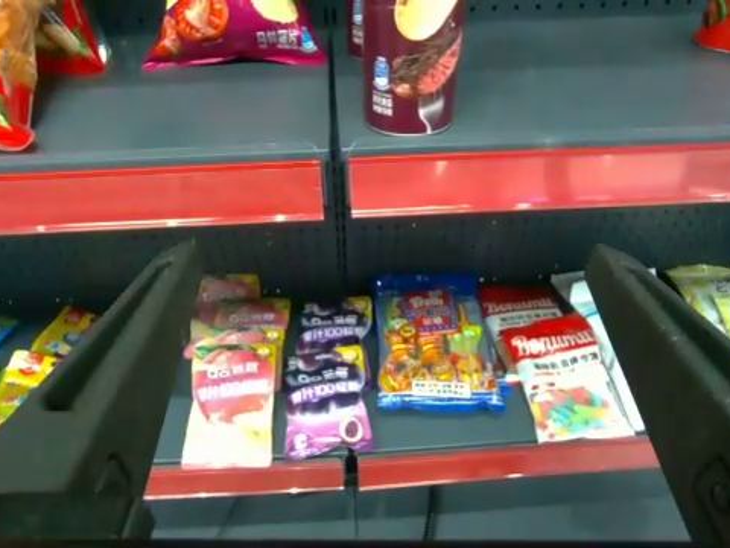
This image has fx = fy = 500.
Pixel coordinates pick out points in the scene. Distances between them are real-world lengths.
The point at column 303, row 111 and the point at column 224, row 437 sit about 421mm from each other.
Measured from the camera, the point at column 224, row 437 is 609mm away.
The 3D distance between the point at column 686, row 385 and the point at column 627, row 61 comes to 447mm.
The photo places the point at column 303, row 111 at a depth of 379mm.
